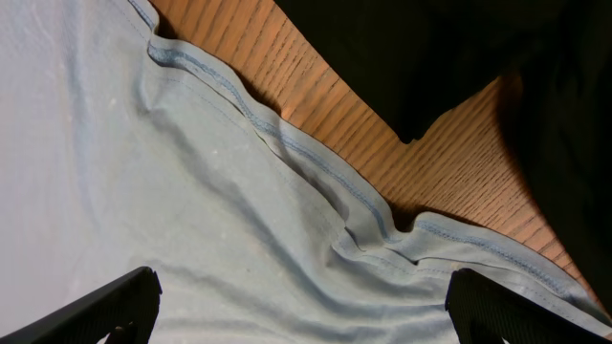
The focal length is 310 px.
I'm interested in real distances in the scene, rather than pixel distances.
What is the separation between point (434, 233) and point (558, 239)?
7.5 centimetres

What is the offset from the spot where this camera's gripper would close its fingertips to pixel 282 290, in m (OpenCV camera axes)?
(-0.016, 0.062, 0.155)

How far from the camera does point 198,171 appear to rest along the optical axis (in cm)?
23.2

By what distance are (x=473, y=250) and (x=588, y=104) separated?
0.349ft

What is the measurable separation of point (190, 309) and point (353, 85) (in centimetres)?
23.7

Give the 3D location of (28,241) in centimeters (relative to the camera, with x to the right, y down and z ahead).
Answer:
(-26.3, 6.8, 29.4)

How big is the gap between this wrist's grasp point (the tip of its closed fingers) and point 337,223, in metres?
0.130

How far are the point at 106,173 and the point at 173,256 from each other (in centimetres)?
8.7

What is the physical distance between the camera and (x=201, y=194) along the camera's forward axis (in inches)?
9.35

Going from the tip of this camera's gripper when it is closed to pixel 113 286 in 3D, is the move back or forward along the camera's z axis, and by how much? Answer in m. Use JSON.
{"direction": "back", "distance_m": 0.019}

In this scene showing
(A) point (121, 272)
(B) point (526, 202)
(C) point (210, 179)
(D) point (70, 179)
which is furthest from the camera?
(A) point (121, 272)

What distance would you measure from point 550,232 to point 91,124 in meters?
0.334

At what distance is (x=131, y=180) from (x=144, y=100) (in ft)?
0.223

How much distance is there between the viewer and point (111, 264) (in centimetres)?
28.1

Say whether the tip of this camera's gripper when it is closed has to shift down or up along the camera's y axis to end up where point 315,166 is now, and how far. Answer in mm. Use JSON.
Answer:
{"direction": "up", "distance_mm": 38}

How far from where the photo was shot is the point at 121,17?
207mm

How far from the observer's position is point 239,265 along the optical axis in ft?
0.824

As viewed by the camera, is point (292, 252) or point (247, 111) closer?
point (247, 111)

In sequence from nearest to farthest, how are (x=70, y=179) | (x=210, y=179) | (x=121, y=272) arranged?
1. (x=210, y=179)
2. (x=70, y=179)
3. (x=121, y=272)

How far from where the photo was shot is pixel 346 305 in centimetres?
24.2

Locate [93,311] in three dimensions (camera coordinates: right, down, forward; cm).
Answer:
(-4.5, 3.1, 6.6)

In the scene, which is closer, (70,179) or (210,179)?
(210,179)

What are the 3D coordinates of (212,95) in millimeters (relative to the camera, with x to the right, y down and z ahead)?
(-62, -52, 211)

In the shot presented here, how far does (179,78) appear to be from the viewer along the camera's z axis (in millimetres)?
211

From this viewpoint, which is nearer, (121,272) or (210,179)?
(210,179)

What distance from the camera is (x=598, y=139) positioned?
0.166 meters

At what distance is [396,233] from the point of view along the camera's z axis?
0.214m
